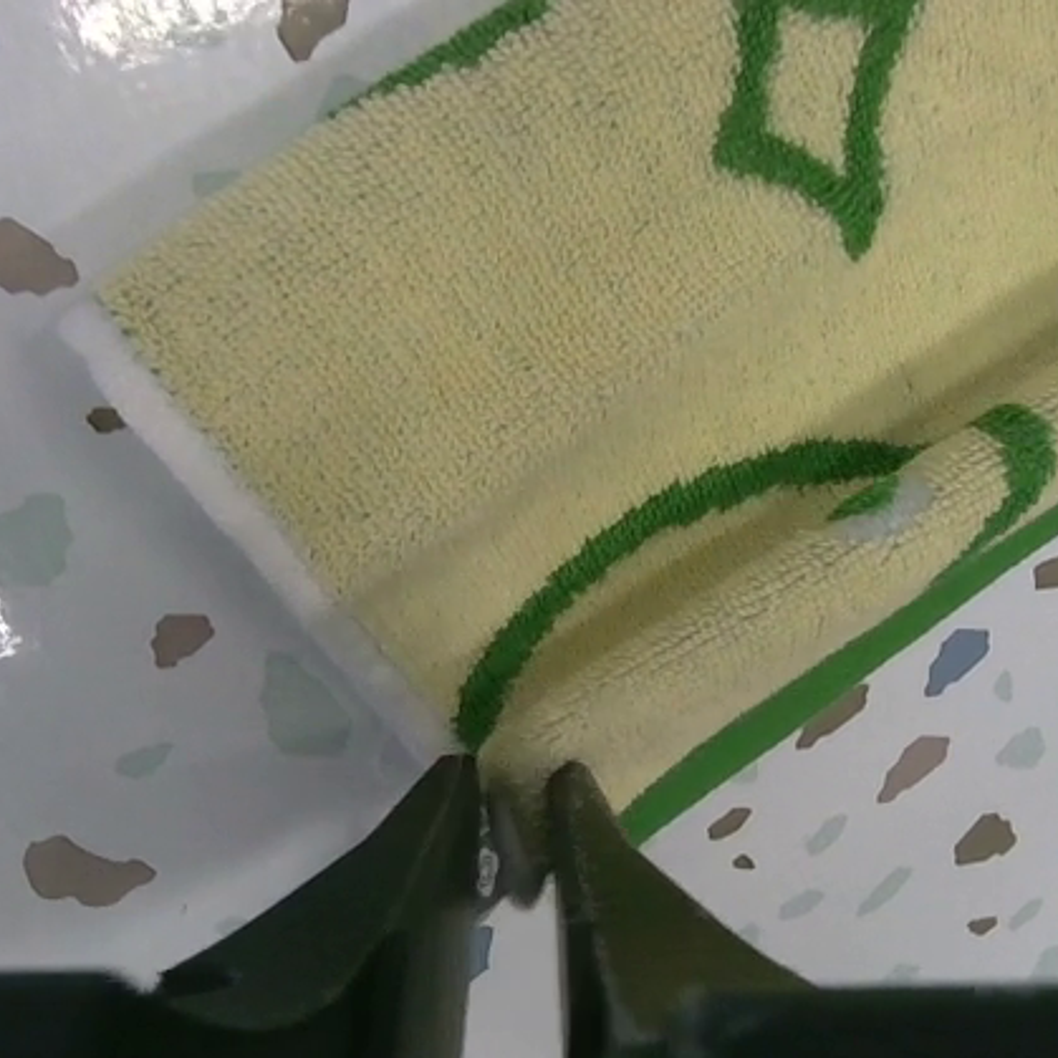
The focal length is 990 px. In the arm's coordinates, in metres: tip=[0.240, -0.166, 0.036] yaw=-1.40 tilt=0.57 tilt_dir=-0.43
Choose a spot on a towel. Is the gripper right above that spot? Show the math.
Towel: pixel (647, 352)
Going straight down, the gripper lands at: (512, 776)
Gap right in the image ≈ 0.023 m
Gap up in the image ≈ 0.061 m
Image right, in the arm's axes = (cos(yaw), sin(yaw)) = (cos(-1.40), sin(-1.40)) = (0.170, -0.985)
Image up, in the arm's axes = (-sin(yaw), cos(yaw)) = (0.985, 0.170)
Move = gap right × image right + gap up × image up = 0.023 × (0.170, -0.985) + 0.061 × (0.985, 0.170) = (0.064, -0.012) m
Target = tip + move = (0.240, -0.166) + (0.064, -0.012) = (0.304, -0.178) m
Length of the move = √(0.064² + (-0.012)²) = 0.065 m
Lined up (within 0.02 m)? 0.065 ≥ 0.02, so no
